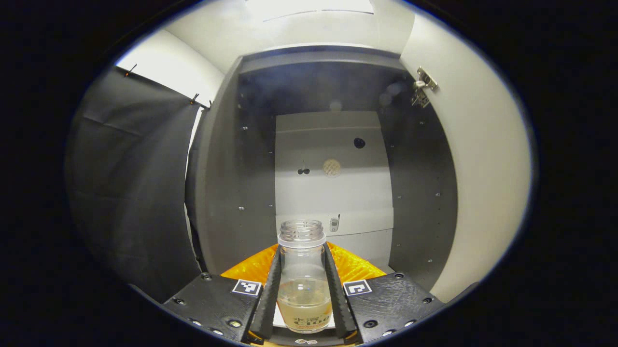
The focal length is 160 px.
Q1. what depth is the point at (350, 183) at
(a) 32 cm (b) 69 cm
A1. a

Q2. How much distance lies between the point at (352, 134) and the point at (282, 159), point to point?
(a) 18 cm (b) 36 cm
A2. a

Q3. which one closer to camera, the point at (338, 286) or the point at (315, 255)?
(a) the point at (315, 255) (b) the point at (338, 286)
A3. b

